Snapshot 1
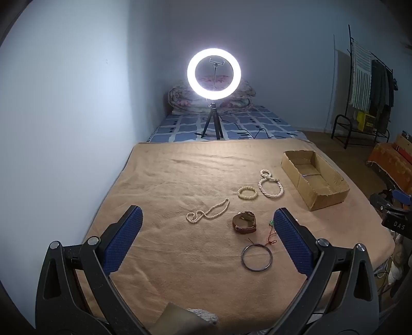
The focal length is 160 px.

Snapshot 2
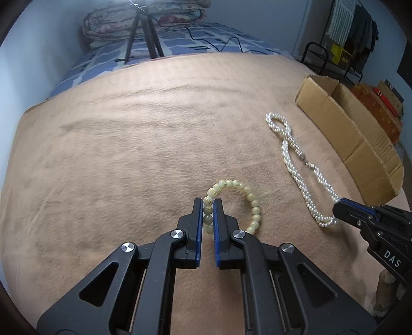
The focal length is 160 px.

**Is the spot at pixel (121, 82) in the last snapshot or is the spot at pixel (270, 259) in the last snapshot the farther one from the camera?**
spot at pixel (121, 82) in the last snapshot

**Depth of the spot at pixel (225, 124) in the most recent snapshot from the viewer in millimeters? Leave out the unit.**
207

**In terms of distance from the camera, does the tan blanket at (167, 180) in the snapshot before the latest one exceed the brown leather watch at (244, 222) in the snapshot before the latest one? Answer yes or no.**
Yes

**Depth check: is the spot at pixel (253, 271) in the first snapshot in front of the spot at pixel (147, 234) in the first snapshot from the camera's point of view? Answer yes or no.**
Yes

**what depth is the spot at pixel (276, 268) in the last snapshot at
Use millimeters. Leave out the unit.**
61

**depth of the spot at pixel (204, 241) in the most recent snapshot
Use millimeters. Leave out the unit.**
128

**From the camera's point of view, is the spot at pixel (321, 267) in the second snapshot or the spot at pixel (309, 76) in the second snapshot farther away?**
spot at pixel (309, 76) in the second snapshot

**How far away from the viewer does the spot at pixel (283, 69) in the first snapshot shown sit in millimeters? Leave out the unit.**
1494

